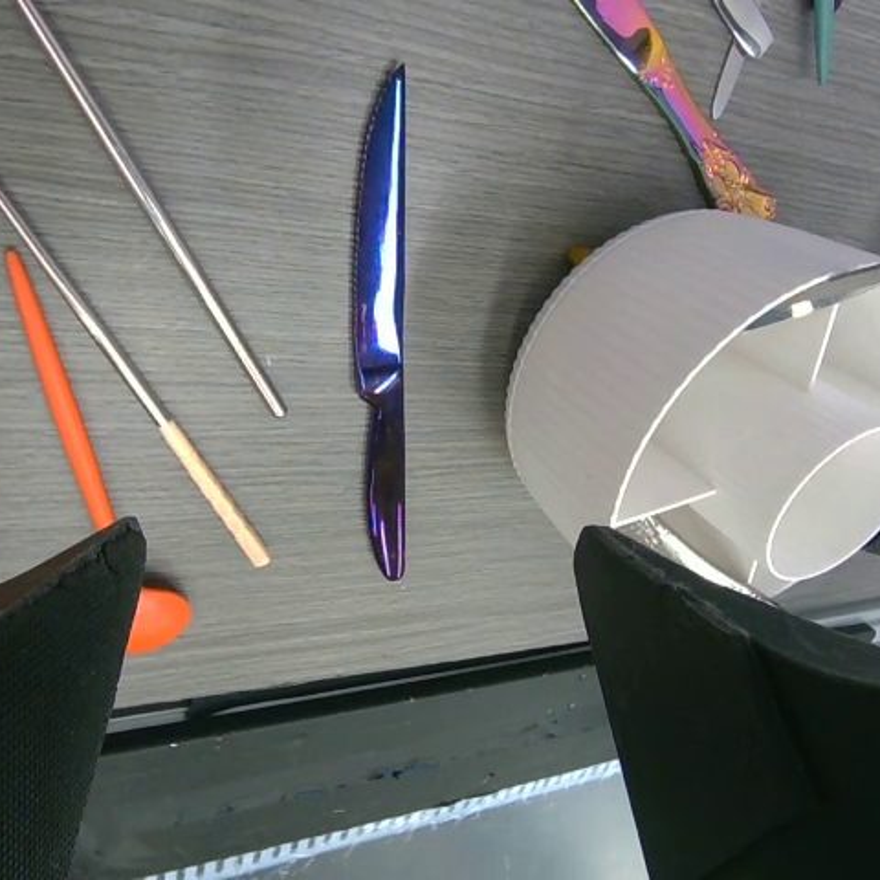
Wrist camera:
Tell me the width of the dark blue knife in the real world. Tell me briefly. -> Looks like 1.8cm.
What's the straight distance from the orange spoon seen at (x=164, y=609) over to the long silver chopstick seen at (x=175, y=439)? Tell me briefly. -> Best guess: 7.7cm.
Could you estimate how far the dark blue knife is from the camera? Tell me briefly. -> It's 26.1cm away.
